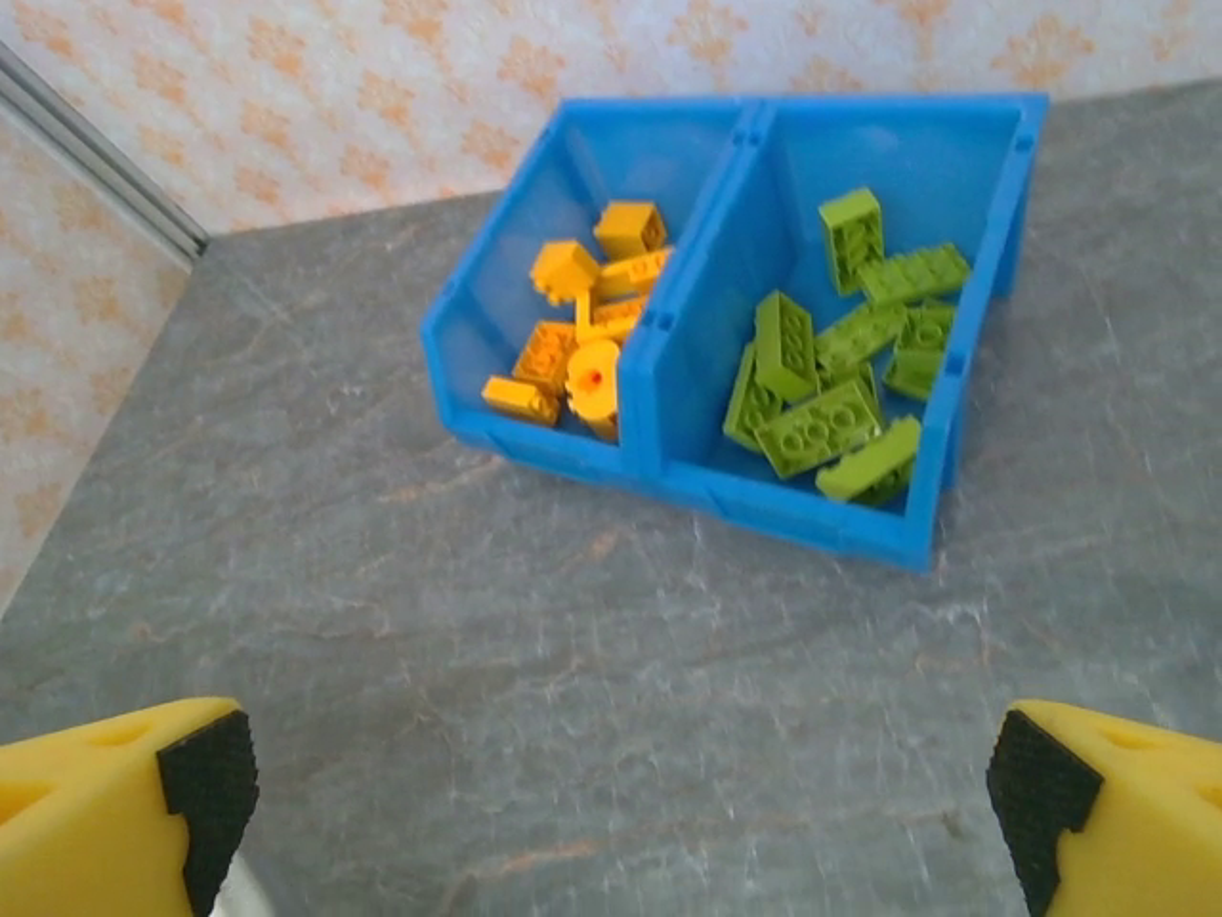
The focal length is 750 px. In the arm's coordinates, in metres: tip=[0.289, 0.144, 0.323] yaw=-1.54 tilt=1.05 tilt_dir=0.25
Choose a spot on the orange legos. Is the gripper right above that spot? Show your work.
Orange legos: pixel (573, 325)
Where the gripper would land: (857, 864)
Error right in the image ≈ -0.134 m
Error up in the image ≈ 0.328 m
Image right, in the arm's axes = (cos(yaw), sin(yaw)) = (cos(-1.54), sin(-1.54)) = (0.031, -1.000)
Image up, in the arm's axes = (-sin(yaw), cos(yaw)) = (1.000, 0.031)
Move = error right × image right + error up × image up = -0.134 × (0.031, -1.000) + 0.328 × (1.000, 0.031) = (0.324, 0.144) m
Target = tip + move = (0.289, 0.144) + (0.324, 0.144) = (0.613, 0.288) m
Distance to move = √(0.324² + 0.144²) = 0.355 m
Lined up (within 0.02 m)? 0.355 ≥ 0.02, so no
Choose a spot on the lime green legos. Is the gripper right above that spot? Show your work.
Lime green legos: pixel (831, 394)
Where the gripper would land: (857, 864)
Error right in the image ≈ 0.027 m, after correcting for the viewing angle (in raw pixels, the point is left of the landing spot)
Error up in the image ≈ 0.226 m
Image right, in the arm's axes = (cos(yaw), sin(yaw)) = (cos(-1.54), sin(-1.54)) = (0.031, -1.000)
Image up, in the arm's axes = (-sin(yaw), cos(yaw)) = (1.000, 0.031)
Move = error right × image right + error up × image up = 0.027 × (0.031, -1.000) + 0.226 × (1.000, 0.031) = (0.227, -0.020) m
Target = tip + move = (0.289, 0.144) + (0.227, -0.020) = (0.516, 0.124) m
Distance to move = √(0.227² + (-0.020)²) = 0.228 m
Lined up (within 0.02 m)? 0.228 ≥ 0.02, so no
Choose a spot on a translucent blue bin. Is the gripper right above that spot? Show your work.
Translucent blue bin: pixel (764, 501)
Where the gripper would land: (857, 864)
Error right in the image ≈ -0.015 m
Error up in the image ≈ 0.162 m
Image right, in the arm's axes = (cos(yaw), sin(yaw)) = (cos(-1.54), sin(-1.54)) = (0.031, -1.000)
Image up, in the arm's axes = (-sin(yaw), cos(yaw)) = (1.000, 0.031)
Move = error right × image right + error up × image up = -0.015 × (0.031, -1.000) + 0.162 × (1.000, 0.031) = (0.162, 0.020) m
Target = tip + move = (0.289, 0.144) + (0.162, 0.020) = (0.451, 0.164) m
Distance to move = √(0.162² + 0.020²) = 0.163 m
Lined up (within 0.02 m)? 0.163 ≥ 0.02, so no
